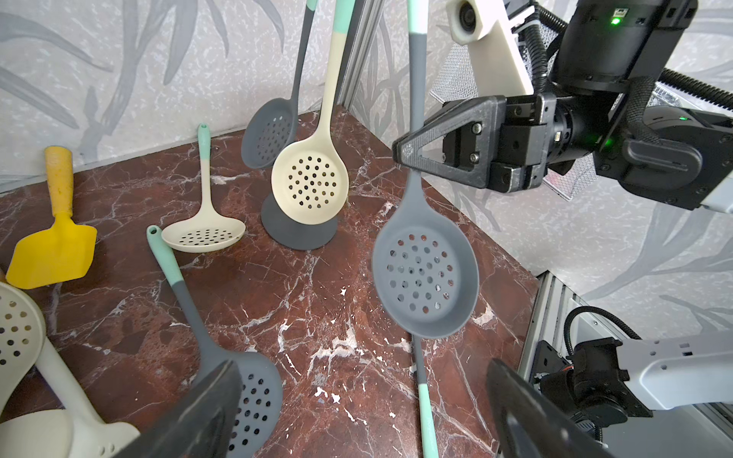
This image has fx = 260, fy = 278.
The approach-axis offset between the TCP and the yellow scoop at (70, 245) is 21cm.
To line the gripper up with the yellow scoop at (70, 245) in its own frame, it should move 36cm left and 7cm down.
